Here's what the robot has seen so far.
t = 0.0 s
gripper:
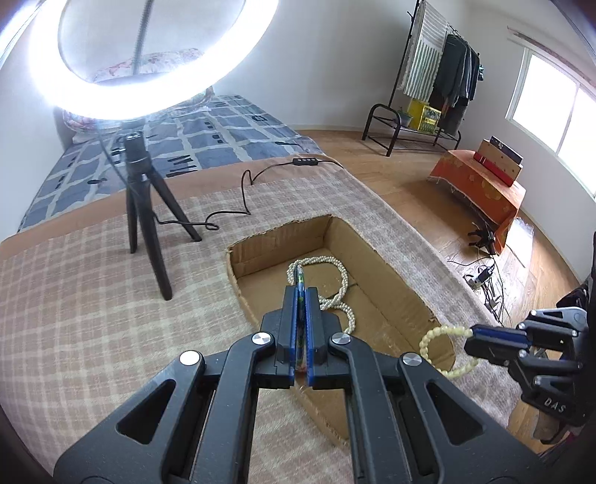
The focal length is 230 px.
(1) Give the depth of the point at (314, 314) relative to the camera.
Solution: 97 millimetres
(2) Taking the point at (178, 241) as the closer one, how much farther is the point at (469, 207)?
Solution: 1016 millimetres
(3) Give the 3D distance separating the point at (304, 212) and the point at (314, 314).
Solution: 341 millimetres
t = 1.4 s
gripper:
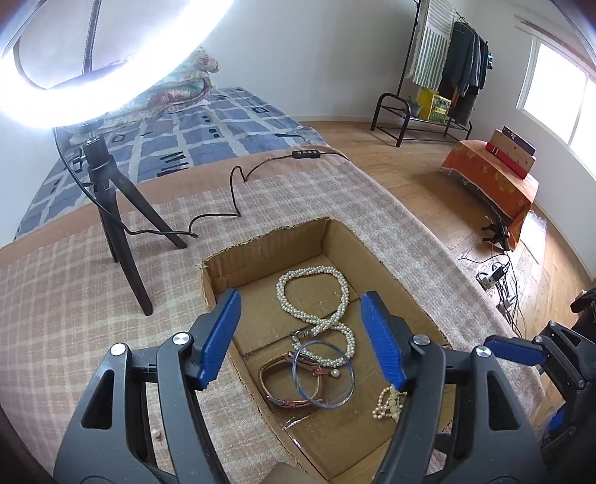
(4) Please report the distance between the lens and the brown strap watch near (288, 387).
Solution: 188 millimetres
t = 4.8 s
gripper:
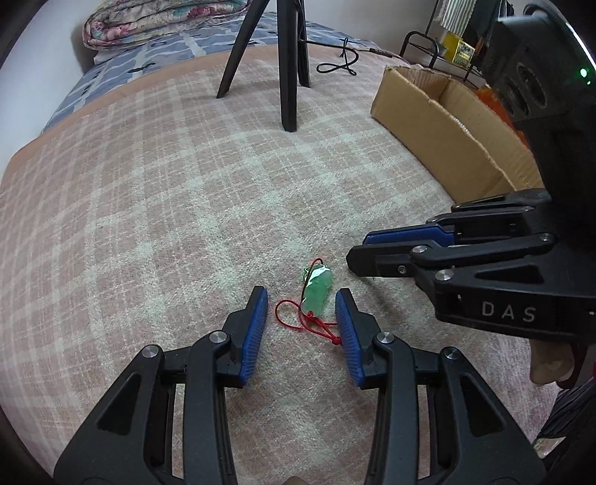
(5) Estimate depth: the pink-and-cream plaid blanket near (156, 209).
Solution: 141 millimetres
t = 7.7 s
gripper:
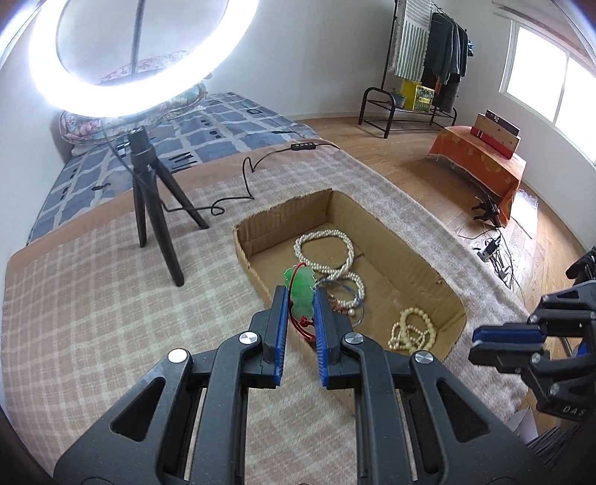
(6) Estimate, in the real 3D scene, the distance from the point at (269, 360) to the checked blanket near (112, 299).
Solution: 307 millimetres
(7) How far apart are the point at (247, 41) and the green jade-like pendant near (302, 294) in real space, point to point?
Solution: 1681 millimetres
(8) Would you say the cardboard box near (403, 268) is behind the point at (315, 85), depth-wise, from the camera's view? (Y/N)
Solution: N
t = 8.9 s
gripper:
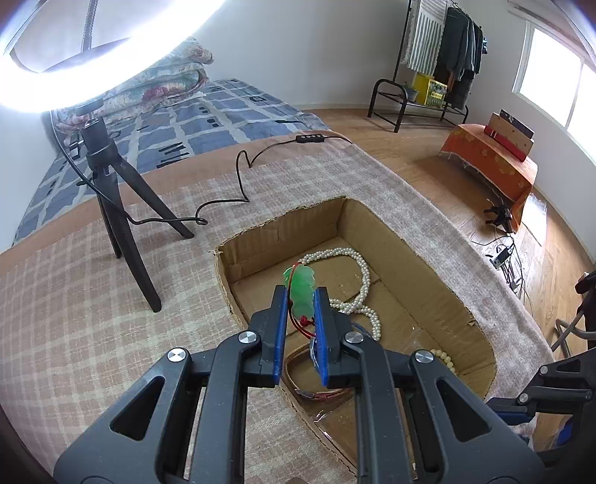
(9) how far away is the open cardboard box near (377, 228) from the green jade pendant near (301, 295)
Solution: 153 millimetres
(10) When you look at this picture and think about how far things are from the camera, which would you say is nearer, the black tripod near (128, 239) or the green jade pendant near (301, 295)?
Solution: the green jade pendant
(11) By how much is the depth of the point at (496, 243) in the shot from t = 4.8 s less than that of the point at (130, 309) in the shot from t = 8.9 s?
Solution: 138 millimetres
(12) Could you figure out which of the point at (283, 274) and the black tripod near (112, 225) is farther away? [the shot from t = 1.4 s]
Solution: the point at (283, 274)
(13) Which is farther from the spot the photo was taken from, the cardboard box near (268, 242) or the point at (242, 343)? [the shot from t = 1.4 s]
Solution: the cardboard box near (268, 242)
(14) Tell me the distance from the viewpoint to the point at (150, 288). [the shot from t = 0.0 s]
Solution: 263 millimetres
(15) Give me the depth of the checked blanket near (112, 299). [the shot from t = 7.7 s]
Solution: 237 millimetres
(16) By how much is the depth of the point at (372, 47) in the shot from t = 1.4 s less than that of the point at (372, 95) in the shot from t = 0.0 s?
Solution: 458 millimetres
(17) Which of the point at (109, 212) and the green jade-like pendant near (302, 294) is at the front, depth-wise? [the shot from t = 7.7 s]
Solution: the green jade-like pendant near (302, 294)
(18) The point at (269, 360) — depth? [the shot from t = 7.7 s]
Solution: 73 millimetres
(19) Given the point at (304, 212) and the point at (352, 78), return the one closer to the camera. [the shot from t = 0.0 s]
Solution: the point at (304, 212)
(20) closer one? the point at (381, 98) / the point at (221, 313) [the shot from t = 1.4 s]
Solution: the point at (221, 313)
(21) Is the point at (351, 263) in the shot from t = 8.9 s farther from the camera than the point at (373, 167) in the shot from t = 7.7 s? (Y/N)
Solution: N
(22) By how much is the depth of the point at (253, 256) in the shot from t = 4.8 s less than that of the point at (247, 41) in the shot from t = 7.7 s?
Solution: 956 millimetres
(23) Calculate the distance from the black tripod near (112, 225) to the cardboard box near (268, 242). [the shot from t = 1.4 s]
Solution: 170 millimetres
